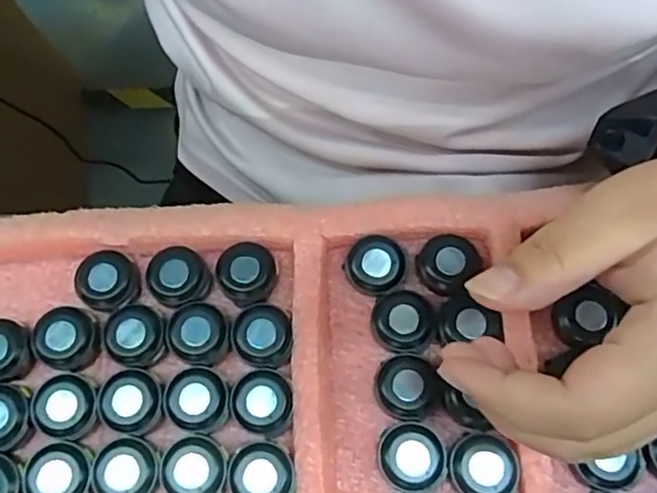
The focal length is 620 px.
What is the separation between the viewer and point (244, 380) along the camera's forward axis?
284mm

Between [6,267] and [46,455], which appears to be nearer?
[46,455]

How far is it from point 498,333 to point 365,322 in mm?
63

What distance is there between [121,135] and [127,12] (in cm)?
43.8

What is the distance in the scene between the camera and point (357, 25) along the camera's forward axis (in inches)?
9.18

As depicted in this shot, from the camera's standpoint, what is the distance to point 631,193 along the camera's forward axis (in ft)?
0.626

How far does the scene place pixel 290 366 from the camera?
286 mm

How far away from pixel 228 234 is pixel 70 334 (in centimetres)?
8.8

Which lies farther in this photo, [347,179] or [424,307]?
[347,179]

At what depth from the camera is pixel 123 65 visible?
1.401 m

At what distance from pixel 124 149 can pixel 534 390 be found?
104.8cm

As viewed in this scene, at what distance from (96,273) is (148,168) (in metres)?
0.866

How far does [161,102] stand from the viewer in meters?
1.190

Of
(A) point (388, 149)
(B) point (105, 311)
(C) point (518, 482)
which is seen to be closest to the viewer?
(C) point (518, 482)

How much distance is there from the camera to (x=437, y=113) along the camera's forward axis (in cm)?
30.5

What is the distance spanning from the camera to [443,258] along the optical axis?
30.0 centimetres

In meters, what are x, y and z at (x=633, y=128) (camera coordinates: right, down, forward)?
(0.127, -0.049, 0.262)

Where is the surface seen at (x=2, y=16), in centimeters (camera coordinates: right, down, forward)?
(-47.7, -33.6, 89.8)

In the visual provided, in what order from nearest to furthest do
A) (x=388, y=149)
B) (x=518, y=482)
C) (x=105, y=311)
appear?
(x=518, y=482), (x=105, y=311), (x=388, y=149)

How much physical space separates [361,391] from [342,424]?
0.69 inches

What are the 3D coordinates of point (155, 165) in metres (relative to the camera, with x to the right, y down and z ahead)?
(-0.319, -0.148, 1.138)

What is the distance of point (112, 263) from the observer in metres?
0.301

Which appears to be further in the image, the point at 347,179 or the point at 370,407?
the point at 347,179
